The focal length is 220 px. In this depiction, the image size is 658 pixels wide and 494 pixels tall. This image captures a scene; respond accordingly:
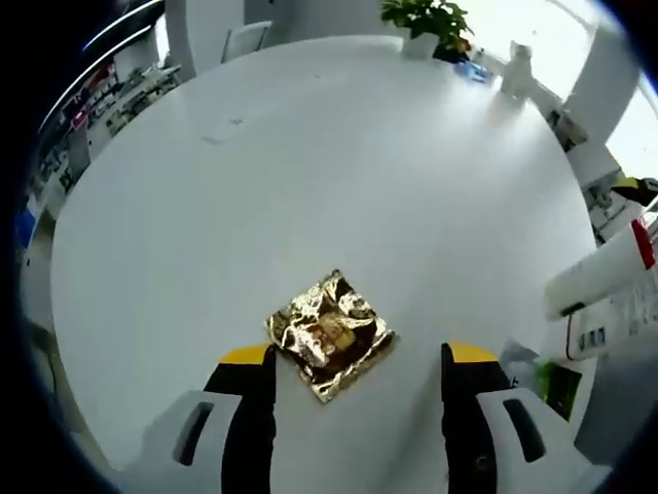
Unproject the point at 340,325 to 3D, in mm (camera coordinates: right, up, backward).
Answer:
(-6, -44, -127)

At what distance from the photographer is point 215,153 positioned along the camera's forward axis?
19.6 cm

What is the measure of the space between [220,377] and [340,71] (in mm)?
515

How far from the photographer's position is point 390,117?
0.805ft

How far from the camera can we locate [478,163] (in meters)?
0.221

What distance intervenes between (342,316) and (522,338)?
0.498 ft

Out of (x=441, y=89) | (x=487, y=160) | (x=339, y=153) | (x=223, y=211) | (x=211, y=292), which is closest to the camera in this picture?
(x=211, y=292)

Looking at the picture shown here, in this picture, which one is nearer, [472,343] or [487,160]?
[472,343]

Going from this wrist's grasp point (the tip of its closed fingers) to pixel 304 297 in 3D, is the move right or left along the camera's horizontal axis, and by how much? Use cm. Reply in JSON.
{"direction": "left", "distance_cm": 2.6}

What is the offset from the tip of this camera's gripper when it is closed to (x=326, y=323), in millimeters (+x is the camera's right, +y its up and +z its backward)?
(-12, 8, -3)

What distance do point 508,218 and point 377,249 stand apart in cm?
15.4

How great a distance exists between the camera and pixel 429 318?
13.5cm

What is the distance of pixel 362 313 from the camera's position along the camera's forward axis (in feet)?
0.429

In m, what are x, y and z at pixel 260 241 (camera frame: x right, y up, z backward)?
(-0.066, 0.009, -0.151)

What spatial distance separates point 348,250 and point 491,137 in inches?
12.77

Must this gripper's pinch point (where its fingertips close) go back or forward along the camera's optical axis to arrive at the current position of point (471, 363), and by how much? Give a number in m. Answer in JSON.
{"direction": "back", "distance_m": 0.044}

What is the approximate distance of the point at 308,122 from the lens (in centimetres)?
22.6

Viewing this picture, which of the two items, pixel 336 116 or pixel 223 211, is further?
pixel 336 116

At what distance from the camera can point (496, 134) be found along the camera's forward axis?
27.9 cm

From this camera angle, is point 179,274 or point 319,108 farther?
point 319,108

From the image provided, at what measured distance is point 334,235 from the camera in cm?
15.8

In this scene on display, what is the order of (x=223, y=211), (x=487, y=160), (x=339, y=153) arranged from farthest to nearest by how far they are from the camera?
(x=487, y=160)
(x=339, y=153)
(x=223, y=211)

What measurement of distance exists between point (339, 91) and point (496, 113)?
370mm

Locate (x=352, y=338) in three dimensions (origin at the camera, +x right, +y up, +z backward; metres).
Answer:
(0.001, -0.051, -0.124)

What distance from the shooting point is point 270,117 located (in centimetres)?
23.1

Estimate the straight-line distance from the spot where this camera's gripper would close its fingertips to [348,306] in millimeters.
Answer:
20

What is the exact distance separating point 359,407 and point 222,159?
0.257 metres
